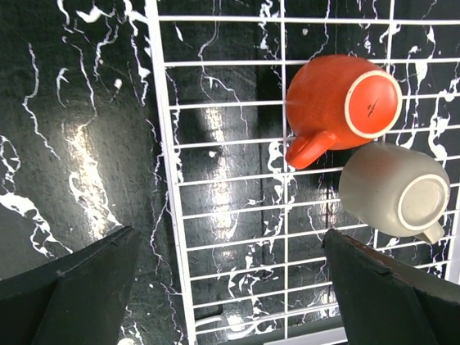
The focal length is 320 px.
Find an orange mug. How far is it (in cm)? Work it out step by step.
Location: (343, 99)
Endpoints: (289, 121), (394, 79)
Size in the image = √((394 - 289)² + (121 - 79)²) = 113 px
Physical size ≈ 6.9 cm
Depth = focal length × physical size / size in the image = 320 × 6.9 / 113 = 19.5 cm
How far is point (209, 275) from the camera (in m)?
0.302
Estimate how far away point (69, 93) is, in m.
0.233
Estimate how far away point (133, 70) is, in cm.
23.9
